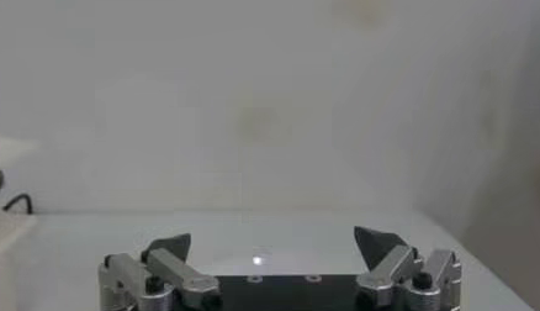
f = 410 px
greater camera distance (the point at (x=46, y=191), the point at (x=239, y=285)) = the point at (x=46, y=191)
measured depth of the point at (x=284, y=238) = 57.1 cm
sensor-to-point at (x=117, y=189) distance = 62.7 cm
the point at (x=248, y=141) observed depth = 62.6 cm
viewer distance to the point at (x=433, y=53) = 61.5 cm
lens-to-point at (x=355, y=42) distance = 59.8 cm
